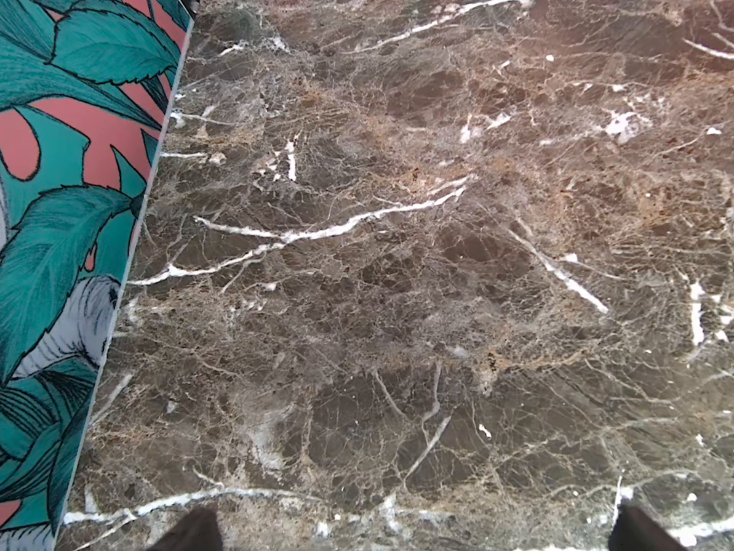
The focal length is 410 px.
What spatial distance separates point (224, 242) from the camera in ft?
1.159

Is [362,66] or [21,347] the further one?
[362,66]

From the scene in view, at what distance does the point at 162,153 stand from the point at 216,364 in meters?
0.206

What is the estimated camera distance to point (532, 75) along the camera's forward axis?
1.113 feet

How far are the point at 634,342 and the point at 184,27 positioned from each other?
1.918 feet

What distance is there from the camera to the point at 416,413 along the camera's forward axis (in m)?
0.263

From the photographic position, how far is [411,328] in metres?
0.285

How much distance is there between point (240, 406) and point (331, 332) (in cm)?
7.8

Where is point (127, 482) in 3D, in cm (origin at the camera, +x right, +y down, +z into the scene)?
(-16.0, 13.3, 29.5)

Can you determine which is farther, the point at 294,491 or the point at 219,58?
the point at 219,58

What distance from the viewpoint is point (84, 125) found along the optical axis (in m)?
0.399

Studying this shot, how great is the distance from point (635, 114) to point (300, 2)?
33.9cm

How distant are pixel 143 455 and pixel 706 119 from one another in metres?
0.464

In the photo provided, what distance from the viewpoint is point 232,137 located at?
396mm

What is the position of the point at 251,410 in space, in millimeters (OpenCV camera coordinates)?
(-77, 88, 292)

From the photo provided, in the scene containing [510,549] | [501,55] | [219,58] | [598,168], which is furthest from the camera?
[219,58]

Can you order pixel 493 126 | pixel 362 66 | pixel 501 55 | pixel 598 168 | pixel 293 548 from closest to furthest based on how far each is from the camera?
pixel 293 548 < pixel 598 168 < pixel 493 126 < pixel 501 55 < pixel 362 66

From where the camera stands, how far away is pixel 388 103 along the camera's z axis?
366 millimetres

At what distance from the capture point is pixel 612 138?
0.983 feet

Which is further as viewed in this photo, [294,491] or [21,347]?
[21,347]

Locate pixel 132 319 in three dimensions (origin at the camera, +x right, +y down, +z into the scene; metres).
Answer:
(-0.180, 0.034, 0.345)

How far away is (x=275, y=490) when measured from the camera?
0.267m

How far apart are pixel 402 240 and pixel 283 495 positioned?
182mm
